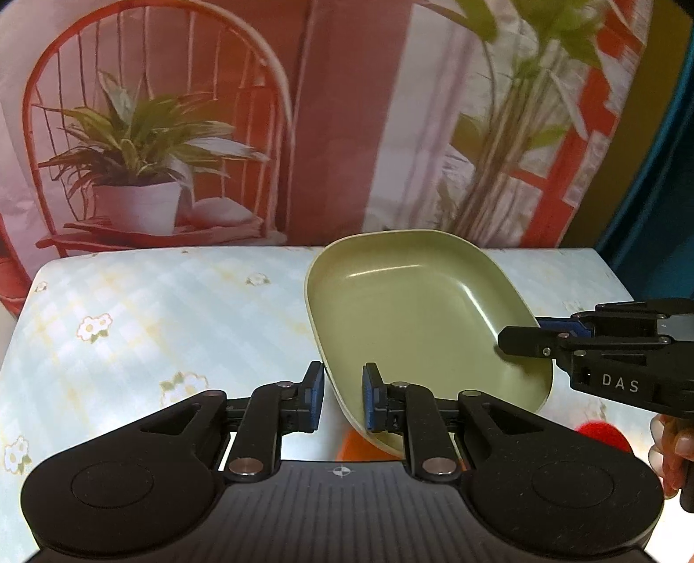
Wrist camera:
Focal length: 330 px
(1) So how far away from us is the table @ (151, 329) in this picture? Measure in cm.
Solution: Somewhere near 28.6cm.
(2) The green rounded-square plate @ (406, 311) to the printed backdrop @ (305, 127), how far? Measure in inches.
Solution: It comes to 10.6in.
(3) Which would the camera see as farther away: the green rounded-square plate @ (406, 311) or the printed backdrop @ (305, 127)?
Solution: The printed backdrop is further away.
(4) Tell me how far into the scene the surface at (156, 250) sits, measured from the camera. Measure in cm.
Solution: That's 37.5cm.
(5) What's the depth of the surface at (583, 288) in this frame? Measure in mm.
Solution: Approximately 439mm.
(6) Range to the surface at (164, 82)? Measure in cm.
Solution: Somewhere near 28.0cm.
